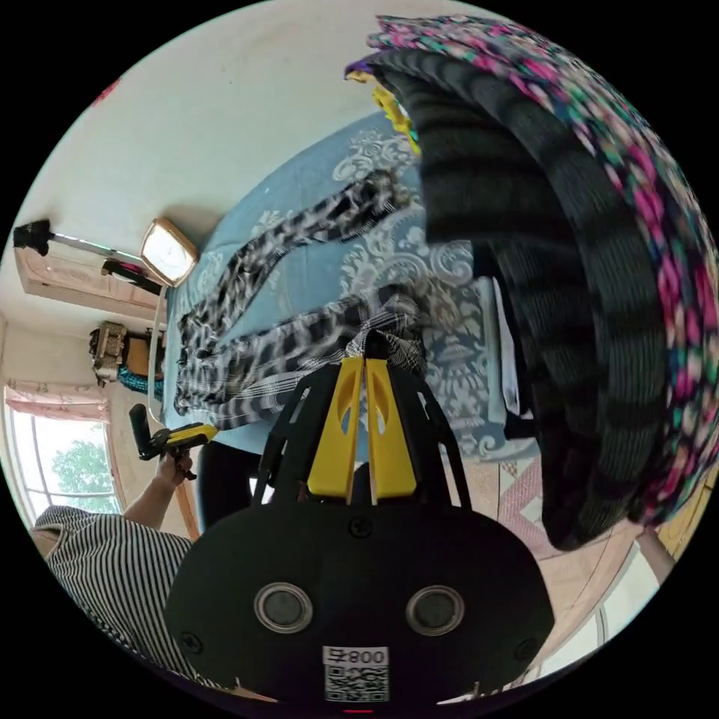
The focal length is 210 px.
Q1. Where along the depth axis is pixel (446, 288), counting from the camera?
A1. Approx. 28.4 centimetres.

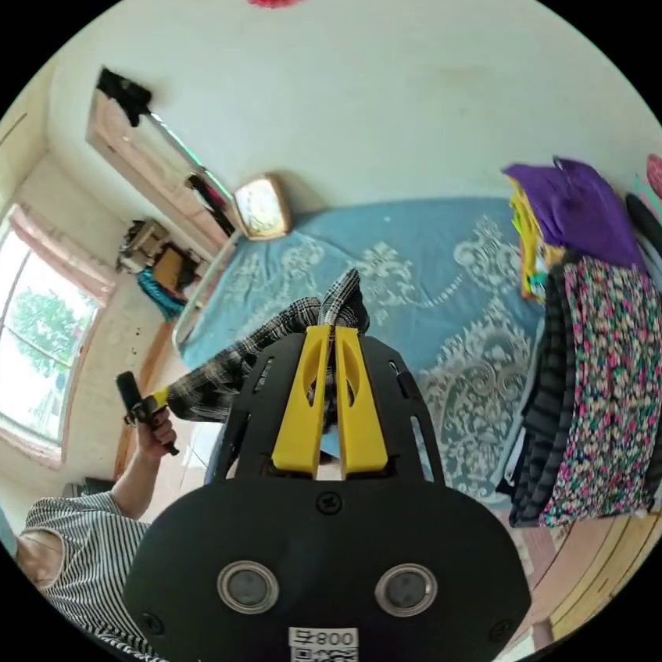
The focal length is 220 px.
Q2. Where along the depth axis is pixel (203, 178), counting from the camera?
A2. Approx. 114.0 centimetres.

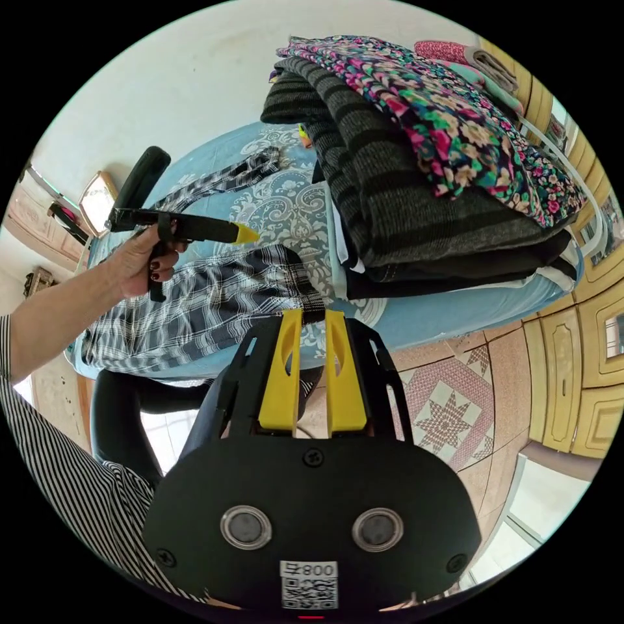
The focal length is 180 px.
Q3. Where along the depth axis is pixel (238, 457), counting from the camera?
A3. Approx. 4.3 centimetres.

